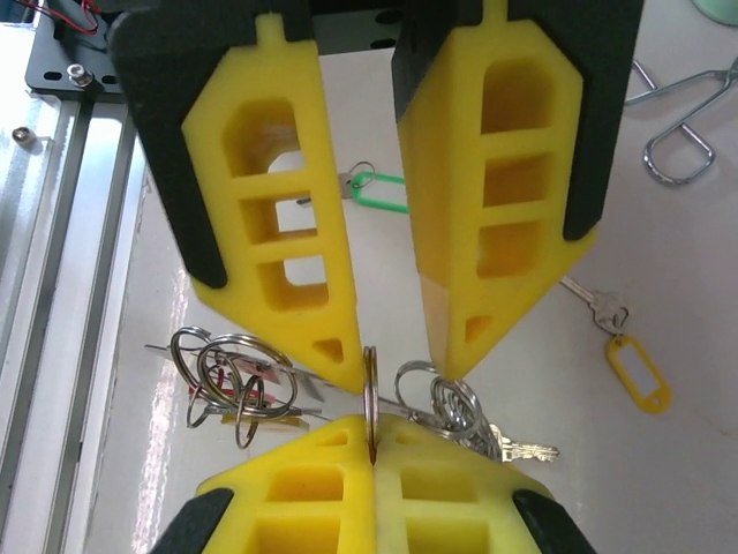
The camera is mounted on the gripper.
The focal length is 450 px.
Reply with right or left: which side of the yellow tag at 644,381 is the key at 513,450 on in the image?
left
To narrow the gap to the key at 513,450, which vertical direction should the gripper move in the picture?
down
